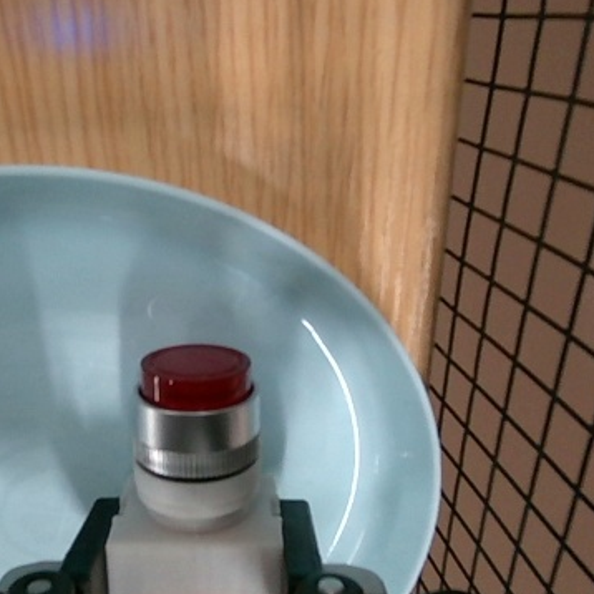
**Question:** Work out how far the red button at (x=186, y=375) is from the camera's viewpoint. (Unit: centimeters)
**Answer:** 12.7 centimeters

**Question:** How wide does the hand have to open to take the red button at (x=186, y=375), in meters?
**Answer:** 0.022 meters

